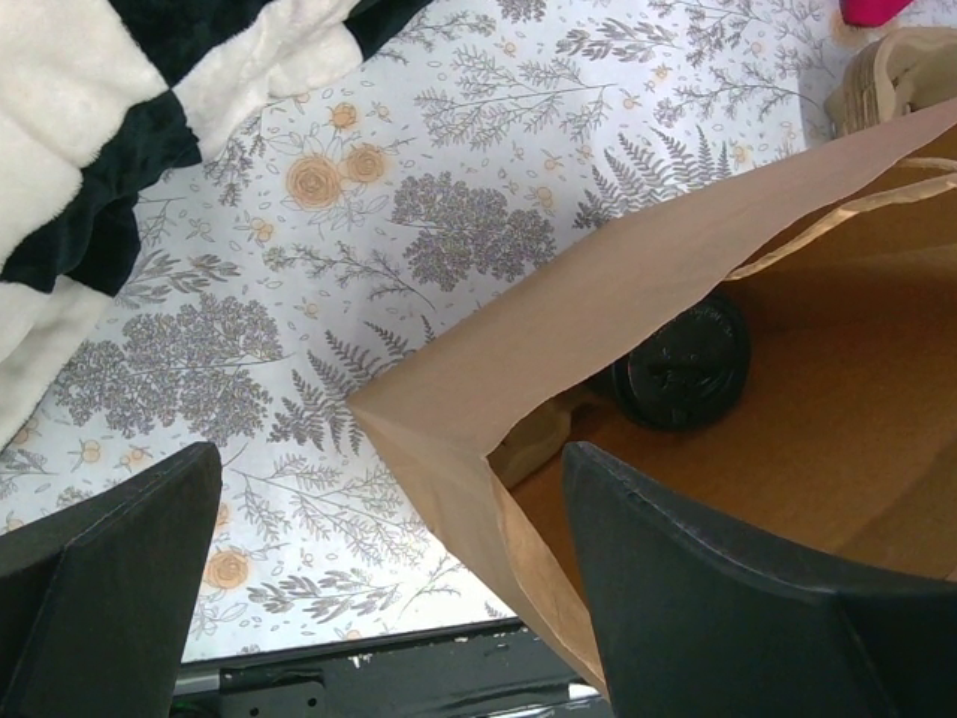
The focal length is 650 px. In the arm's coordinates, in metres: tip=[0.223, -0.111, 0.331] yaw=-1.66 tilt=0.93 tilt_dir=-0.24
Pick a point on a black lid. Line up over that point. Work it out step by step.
Black lid: at (676, 382)
Going straight down, the gripper lands at: (309, 411)
Gap right in the picture ~ 0.203 m
Gap up in the picture ~ 0.020 m
Picture right, in the arm's axes = (cos(yaw), sin(yaw)) = (cos(-1.66), sin(-1.66)) = (-0.089, -0.996)
Picture up, in the arm's axes = (-sin(yaw), cos(yaw)) = (0.996, -0.089)
Move = gap right * picture right + gap up * picture up = 0.203 * (-0.089, -0.996) + 0.020 * (0.996, -0.089) = (0.002, -0.204) m
New position = tip + move = (0.223, -0.111) + (0.002, -0.204) = (0.225, -0.315) m
Distance to move = sqrt(0.002**2 + (-0.204)**2) = 0.204 m
Lined up to begin with (within 0.02 m)? 0.204 >= 0.02, so no
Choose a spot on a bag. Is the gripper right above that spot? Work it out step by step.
Bag: at (865, 238)
Going straight down, the gripper lands at: (309, 411)
Gap right in the picture ~ 0.258 m
Gap up in the picture ~ 0.090 m
Picture right, in the arm's axes = (cos(yaw), sin(yaw)) = (cos(-1.66), sin(-1.66)) = (-0.089, -0.996)
Picture up, in the arm's axes = (-sin(yaw), cos(yaw)) = (0.996, -0.089)
Move = gap right * picture right + gap up * picture up = 0.258 * (-0.089, -0.996) + 0.090 * (0.996, -0.089) = (0.067, -0.265) m
New position = tip + move = (0.223, -0.111) + (0.067, -0.265) = (0.290, -0.376) m
Distance to move = sqrt(0.067**2 + (-0.265)**2) = 0.273 m
Lined up (within 0.02 m)? 0.273 >= 0.02, so no
